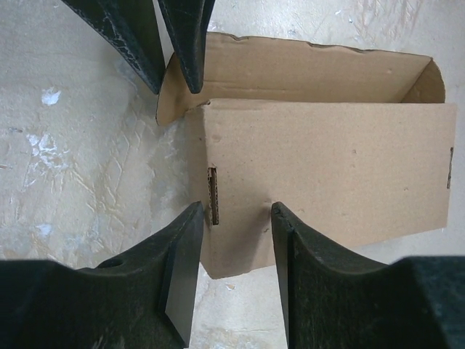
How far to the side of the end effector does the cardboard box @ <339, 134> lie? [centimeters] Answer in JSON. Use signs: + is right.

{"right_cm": 6.0}

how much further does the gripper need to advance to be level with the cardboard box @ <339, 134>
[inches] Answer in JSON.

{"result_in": 1.6}

